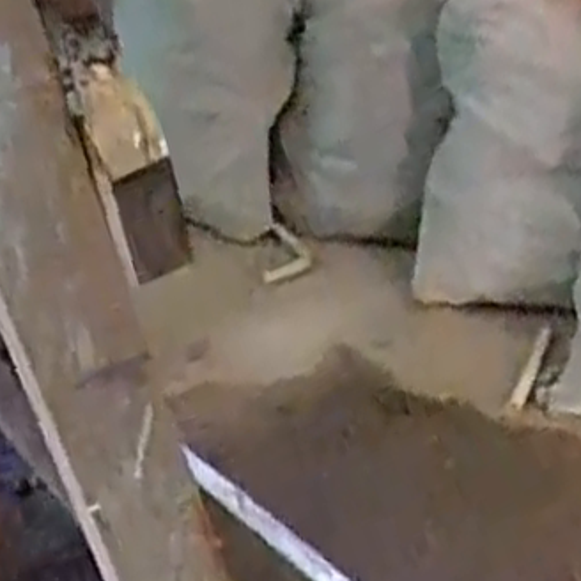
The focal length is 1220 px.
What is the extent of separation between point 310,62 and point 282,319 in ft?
1.55

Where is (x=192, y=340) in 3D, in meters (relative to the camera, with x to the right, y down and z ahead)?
(-0.120, 0.061, 1.471)

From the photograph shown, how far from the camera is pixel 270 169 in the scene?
6.347ft

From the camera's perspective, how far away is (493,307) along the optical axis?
1.58 metres

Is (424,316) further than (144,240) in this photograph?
Yes

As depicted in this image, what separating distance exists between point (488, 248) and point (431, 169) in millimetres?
157

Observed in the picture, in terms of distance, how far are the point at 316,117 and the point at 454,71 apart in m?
0.36

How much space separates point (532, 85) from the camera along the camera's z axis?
1.53 m

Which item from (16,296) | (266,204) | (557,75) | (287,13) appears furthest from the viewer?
(266,204)

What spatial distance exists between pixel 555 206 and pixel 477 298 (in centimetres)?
15.8

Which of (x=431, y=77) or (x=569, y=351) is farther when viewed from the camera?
(x=431, y=77)

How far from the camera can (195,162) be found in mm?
1649

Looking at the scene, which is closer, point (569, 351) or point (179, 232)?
point (179, 232)

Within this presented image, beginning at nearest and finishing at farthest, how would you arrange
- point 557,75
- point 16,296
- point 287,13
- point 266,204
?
point 16,296
point 557,75
point 287,13
point 266,204

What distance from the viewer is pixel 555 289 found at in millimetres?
1548

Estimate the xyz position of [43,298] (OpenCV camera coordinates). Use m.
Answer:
(-0.096, 0.003, 0.465)

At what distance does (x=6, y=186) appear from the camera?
0.43 m

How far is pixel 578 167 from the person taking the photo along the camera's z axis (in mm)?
1507

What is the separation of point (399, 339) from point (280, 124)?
1.542 ft

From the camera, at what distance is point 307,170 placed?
76.81 inches

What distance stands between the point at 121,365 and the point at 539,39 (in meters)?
1.14

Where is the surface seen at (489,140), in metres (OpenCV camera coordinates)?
(0.253, -0.191, 1.568)

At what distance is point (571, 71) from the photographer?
1494mm
